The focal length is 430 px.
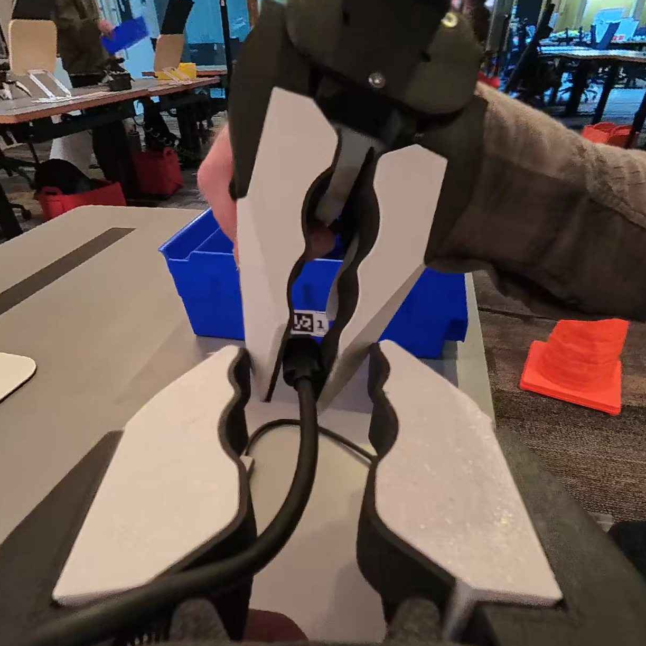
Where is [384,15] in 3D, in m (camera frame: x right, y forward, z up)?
(0.021, 0.165, 0.103)

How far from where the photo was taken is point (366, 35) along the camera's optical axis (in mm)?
161

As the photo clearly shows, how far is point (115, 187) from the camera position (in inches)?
111.23

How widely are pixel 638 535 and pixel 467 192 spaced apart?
33.0 centimetres

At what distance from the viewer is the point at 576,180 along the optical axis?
0.854 ft

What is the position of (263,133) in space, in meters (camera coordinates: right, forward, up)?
(-0.020, 0.146, 0.058)

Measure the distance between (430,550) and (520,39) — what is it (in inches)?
216.41

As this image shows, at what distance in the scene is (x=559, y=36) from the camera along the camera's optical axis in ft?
17.879

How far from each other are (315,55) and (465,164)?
6.3 centimetres

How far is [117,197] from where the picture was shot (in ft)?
9.320

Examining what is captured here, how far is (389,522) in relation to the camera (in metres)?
0.067

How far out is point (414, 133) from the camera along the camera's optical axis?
16.6cm

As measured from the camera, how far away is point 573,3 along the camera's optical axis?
18.117ft

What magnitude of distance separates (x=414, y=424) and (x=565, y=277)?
0.244m

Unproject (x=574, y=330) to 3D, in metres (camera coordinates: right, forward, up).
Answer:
(0.775, 1.353, -0.043)

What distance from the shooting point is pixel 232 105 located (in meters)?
0.146
